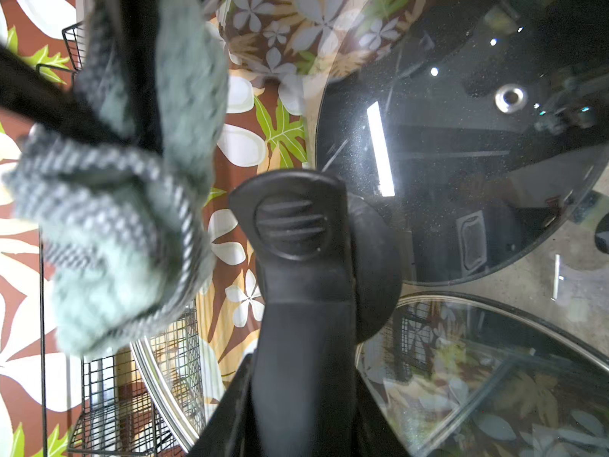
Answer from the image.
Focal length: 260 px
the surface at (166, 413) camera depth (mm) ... 161
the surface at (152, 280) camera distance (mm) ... 69
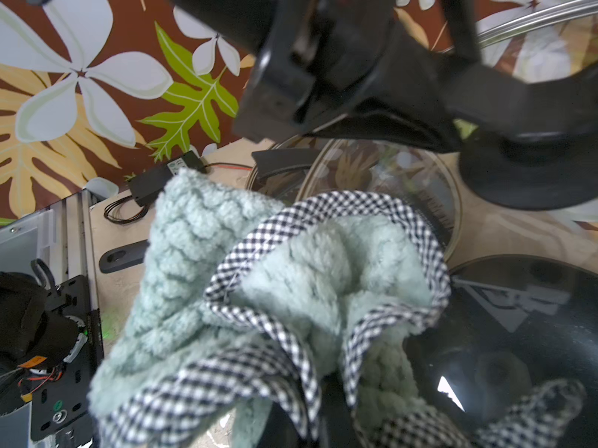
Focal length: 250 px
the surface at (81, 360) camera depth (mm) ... 349
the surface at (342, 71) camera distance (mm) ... 74
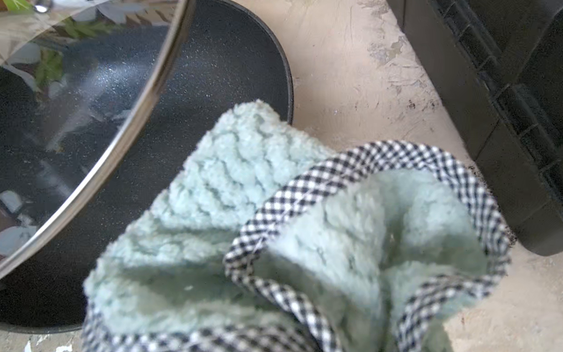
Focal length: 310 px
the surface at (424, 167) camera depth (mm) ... 81
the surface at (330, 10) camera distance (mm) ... 420
